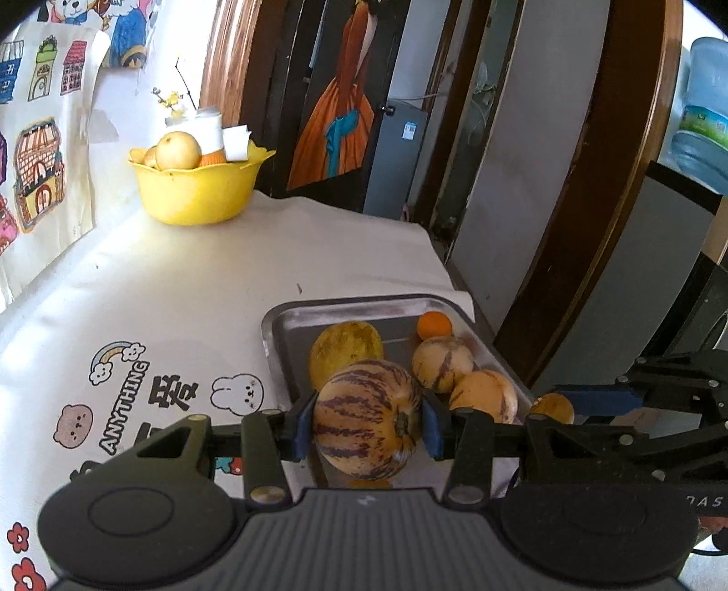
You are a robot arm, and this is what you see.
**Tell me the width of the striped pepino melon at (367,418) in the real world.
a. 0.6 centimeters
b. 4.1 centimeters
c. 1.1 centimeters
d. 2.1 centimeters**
b.

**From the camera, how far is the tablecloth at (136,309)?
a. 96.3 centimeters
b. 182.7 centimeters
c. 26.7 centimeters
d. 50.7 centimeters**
c.

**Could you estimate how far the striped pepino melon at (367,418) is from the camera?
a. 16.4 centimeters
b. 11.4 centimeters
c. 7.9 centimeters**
b.

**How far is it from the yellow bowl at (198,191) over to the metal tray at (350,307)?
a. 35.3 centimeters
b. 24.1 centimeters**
b.

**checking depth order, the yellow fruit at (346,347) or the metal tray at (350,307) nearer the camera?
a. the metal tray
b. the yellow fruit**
b.

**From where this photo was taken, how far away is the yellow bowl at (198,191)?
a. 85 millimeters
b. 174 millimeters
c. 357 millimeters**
c.

